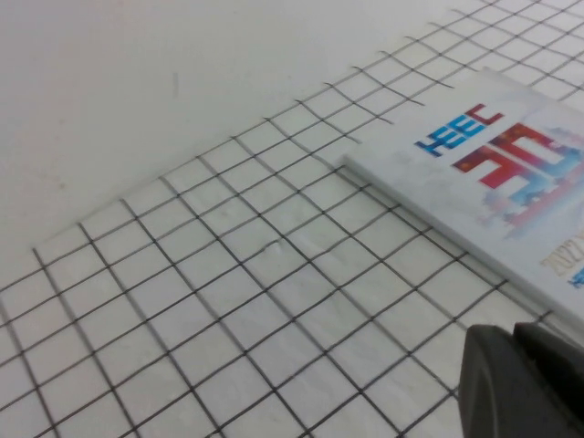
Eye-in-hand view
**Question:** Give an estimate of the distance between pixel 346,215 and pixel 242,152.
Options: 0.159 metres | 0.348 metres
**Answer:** 0.159 metres

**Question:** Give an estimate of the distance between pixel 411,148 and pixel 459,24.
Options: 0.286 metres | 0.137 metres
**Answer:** 0.286 metres

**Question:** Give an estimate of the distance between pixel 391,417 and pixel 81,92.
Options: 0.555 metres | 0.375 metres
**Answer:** 0.375 metres

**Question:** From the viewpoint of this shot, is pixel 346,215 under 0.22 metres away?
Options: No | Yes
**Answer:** No

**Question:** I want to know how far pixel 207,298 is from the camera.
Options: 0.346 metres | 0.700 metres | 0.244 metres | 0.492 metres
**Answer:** 0.492 metres

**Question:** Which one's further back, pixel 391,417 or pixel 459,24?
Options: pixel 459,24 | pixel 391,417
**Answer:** pixel 459,24

